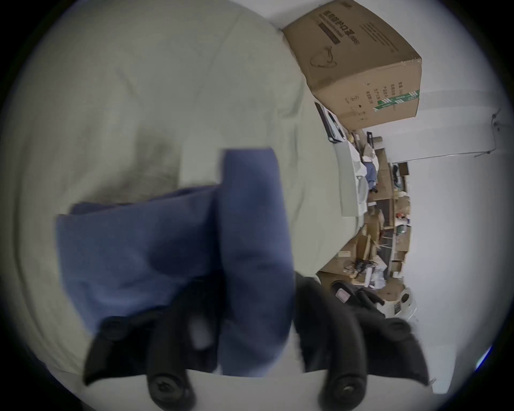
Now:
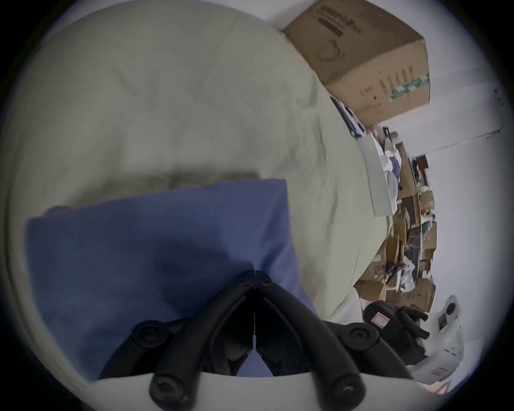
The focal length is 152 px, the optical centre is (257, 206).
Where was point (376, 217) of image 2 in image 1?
[344, 217]
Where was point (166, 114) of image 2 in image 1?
[168, 125]
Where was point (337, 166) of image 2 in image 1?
[307, 171]
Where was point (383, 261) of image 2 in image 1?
[353, 257]
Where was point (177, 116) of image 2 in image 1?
[178, 128]
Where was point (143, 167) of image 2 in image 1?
[152, 171]
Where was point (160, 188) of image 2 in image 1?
[165, 188]
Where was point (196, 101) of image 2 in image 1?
[193, 114]
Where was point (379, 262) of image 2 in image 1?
[348, 257]
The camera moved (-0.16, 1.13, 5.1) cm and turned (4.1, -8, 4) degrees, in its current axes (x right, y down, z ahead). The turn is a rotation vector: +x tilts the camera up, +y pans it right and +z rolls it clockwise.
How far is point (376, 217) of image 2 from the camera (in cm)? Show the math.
Same point in image 1: (344, 217)
Lens distortion: too large to triangulate
Estimated depth ≈ 40.1 cm
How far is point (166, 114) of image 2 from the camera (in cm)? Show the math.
Same point in image 1: (168, 125)
Lens distortion: too large to triangulate
Estimated depth ≈ 11.0 cm
